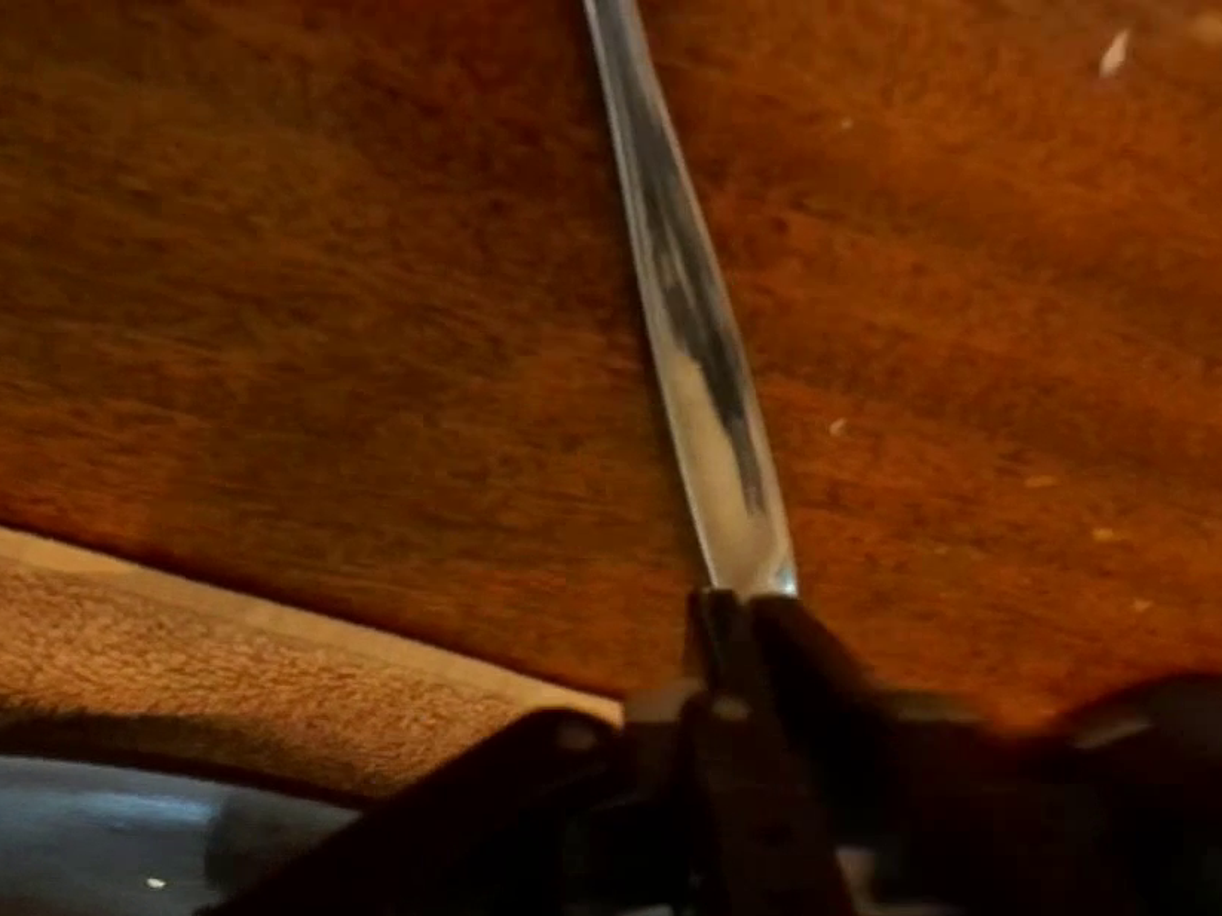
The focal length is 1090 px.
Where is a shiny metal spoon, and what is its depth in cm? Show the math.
Location: (710, 403)
Opposite edges: (644, 309), (723, 289)
Apparent size = √((723 − 644)² + (309 − 289)²) = 81 px
Physical size ≈ 1.3 cm
Distance from the camera = focal length × physical size / apparent size = 1090 × 1.3 / 81 = 17.5 cm
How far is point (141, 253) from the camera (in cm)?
17.2
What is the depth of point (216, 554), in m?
0.209
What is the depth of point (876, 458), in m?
0.208
